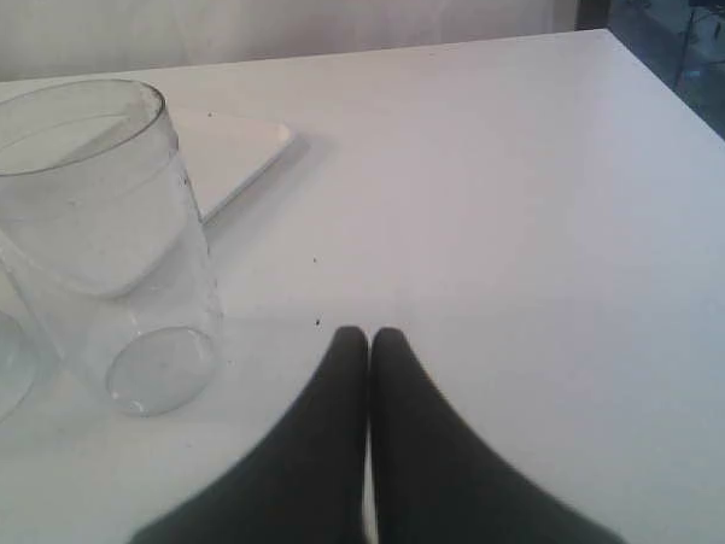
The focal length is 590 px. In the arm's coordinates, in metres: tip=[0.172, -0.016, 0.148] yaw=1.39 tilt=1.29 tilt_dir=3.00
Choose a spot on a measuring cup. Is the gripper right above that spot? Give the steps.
Measuring cup: pixel (103, 249)
Spot straight below the gripper: below the picture
Offset right in the picture ≈ -0.107 m
Offset up in the picture ≈ 0.107 m
Picture right, in the arm's axes = (cos(yaw), sin(yaw)) = (cos(1.39), sin(1.39)) = (0.180, 0.984)
Picture up, in the arm's axes = (-sin(yaw), cos(yaw)) = (-0.984, 0.180)
Move = offset right · picture right + offset up · picture up = -0.107 · (0.180, 0.984) + 0.107 · (-0.984, 0.180) = (-0.125, -0.086) m
Goal = tip + move = (0.172, -0.016) + (-0.125, -0.086) = (0.047, -0.102) m
Length of the move = √((-0.125)² + (-0.086)²) = 0.152 m
Lined up (within 0.02 m)? 0.152 ≥ 0.02, so no
